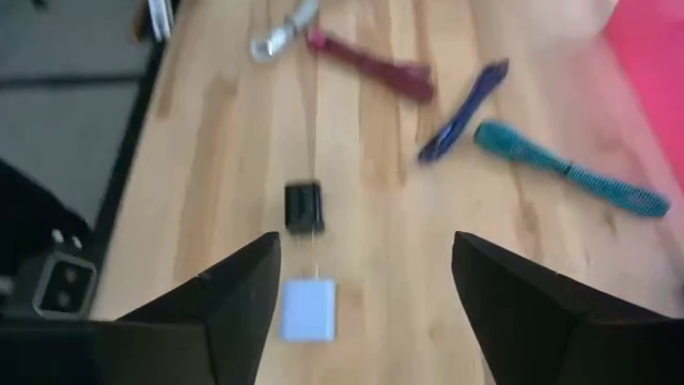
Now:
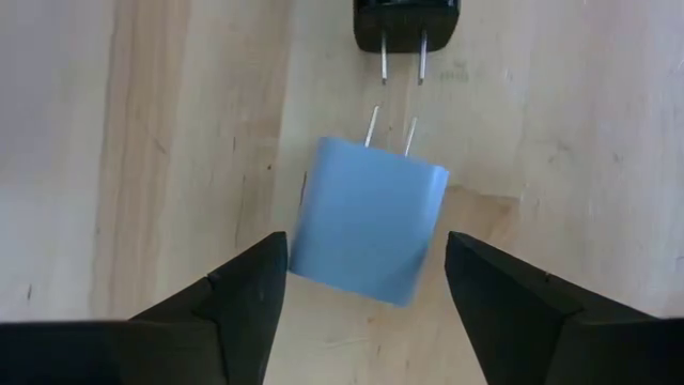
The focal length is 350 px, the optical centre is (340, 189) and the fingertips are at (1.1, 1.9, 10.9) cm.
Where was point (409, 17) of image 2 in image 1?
[305, 225]
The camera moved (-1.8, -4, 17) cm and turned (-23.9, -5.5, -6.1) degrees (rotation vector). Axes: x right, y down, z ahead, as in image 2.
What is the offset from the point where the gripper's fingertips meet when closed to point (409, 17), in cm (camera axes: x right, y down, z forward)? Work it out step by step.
Match in image 1: (305, 225)
Lens distortion: small
With the camera's turn undone = (305, 225) rotated by (23.9, 5.5, 6.1) degrees = (343, 73)
Parallax in x = 343 - 409 = -66 px
Pixels from centre = 343 - 340 = 3 px
Depth = (focal length * move right - pixels from centre * move ahead) / parallax = (350 * (-1.8) - 3 * 17) / (-66) = (-630 - 51) / (-66) = -681 / (-66) = 10.3 cm
Right of the camera = (x - centre x) * depth / focal length = (409 - 340) * 10.3 / 350 = 2.0 cm
Down from the camera = (y - centre y) * depth / focal length = (17 - 189) * 10.3 / 350 = -5.1 cm
Offset = (right, down, depth) - fingertips = (2.0, -5.1, 10.3) - (1.1, 1.9, 10.9) = (0.9, -7.0, -0.6) cm
Between the fingers? no
